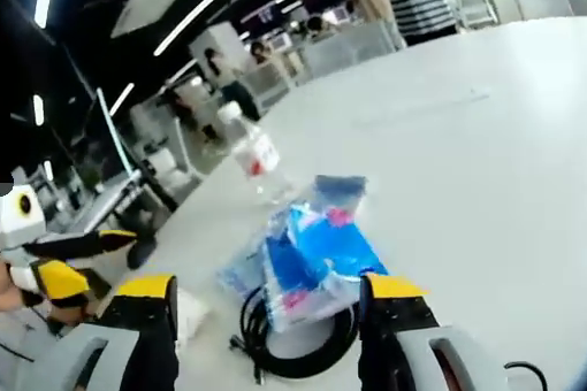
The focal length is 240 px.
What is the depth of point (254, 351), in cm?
17.4
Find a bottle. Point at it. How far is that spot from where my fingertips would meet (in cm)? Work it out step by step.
Where the fingertips would meet: at (284, 265), depth: about 12.8 cm
Bottle: at (256, 154), depth: about 35.1 cm
Forward = object depth - fingertip depth = 35.1 - 12.8 = 22.3 cm
Right of the fingertips: about -2.3 cm
Down from the fingertips: about -7.2 cm
Total distance = sqrt(forward^2 + right^2 + down^2) = sqrt(22.3^2 + (-2.3)^2 + (-7.2)^2) = 23.5 cm
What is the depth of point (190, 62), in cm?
460.2
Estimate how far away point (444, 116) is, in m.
0.323
